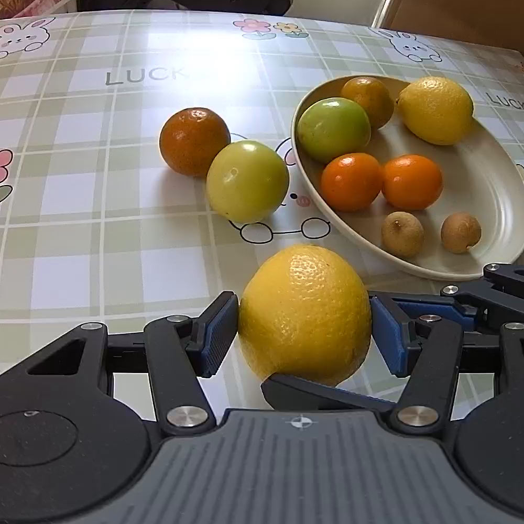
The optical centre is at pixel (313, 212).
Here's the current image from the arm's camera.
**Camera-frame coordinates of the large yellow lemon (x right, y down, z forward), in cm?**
(0.1, 3.4, 12.3)

